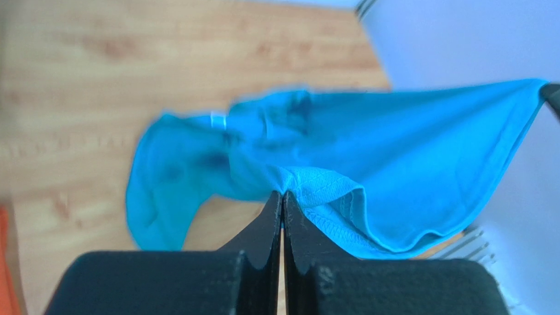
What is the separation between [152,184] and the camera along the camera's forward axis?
457 mm

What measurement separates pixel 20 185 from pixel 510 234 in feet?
3.178

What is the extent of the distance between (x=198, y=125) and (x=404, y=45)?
658 millimetres

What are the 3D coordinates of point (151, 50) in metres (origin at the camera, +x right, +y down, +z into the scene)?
(-0.240, -0.201, 0.560)

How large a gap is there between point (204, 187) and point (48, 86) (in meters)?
0.283

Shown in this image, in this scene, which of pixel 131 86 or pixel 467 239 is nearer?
pixel 131 86

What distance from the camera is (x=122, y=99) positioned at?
500 mm

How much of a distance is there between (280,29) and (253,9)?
0.079 m

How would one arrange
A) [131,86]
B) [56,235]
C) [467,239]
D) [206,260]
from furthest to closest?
[467,239] → [131,86] → [56,235] → [206,260]

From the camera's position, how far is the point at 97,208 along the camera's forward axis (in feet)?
1.392

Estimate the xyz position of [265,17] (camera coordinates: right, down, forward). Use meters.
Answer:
(-0.035, -0.340, 0.727)

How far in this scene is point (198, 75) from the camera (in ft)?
1.911

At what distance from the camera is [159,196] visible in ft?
1.492

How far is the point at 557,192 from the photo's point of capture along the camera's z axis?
2.027ft

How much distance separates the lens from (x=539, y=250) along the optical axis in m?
0.664

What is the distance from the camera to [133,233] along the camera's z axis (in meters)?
0.430

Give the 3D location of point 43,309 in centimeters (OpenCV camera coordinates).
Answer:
(-28.7, 18.4, 35.9)

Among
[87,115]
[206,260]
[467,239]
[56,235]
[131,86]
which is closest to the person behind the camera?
[206,260]

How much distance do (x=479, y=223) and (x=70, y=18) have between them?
100.5 centimetres

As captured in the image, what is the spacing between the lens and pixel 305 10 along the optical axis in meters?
0.807

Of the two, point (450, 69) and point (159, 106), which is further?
point (450, 69)

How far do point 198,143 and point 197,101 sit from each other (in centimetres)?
10.4

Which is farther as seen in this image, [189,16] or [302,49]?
[302,49]
